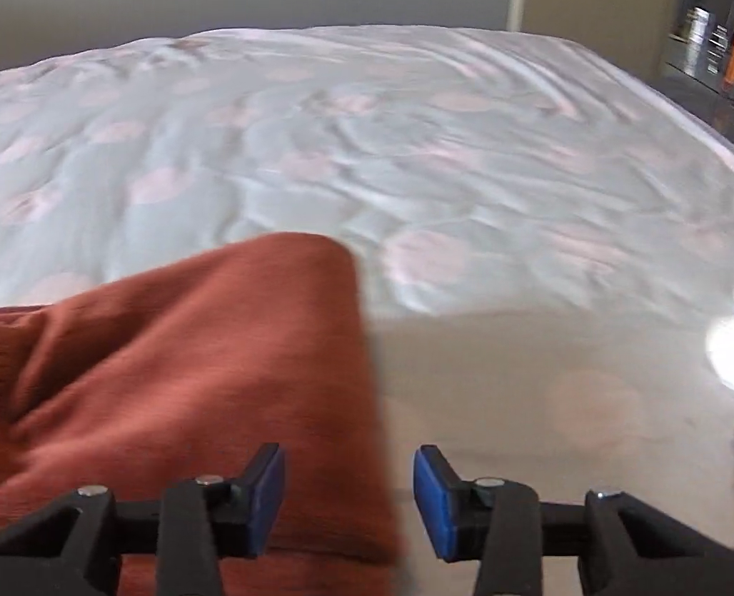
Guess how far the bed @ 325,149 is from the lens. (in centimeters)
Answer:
56.6 centimeters from the camera.
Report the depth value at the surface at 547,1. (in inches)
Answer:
64.2 inches or so.
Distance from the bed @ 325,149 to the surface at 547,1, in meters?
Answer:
Estimated: 1.563 meters.
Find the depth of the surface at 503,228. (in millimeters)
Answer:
Roughly 461 millimeters.
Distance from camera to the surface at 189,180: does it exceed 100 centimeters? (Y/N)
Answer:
N.
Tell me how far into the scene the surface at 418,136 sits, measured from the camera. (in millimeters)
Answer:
Somewhere near 597 millimeters.
